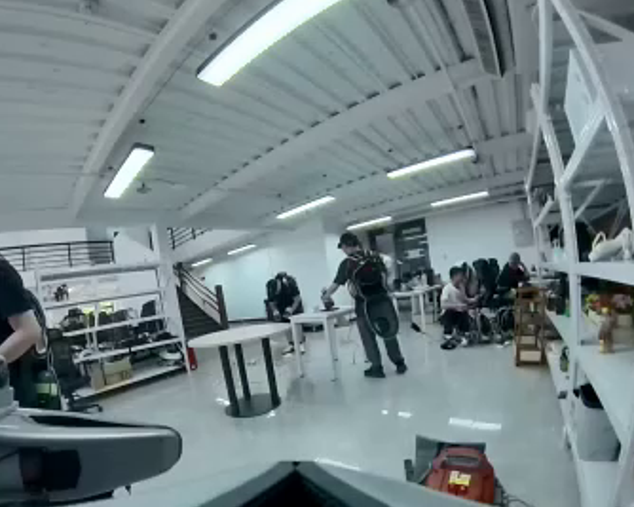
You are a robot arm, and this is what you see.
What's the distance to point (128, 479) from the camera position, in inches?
about 3.8 inches
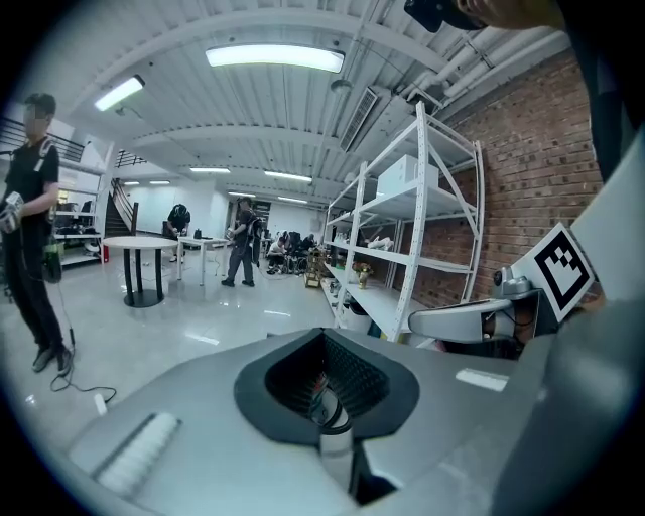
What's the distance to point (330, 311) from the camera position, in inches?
about 86.5 inches
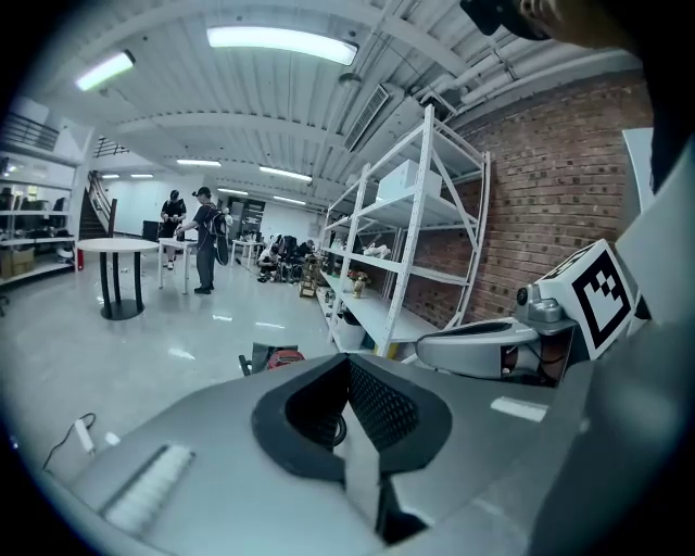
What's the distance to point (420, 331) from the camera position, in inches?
about 41.4 inches
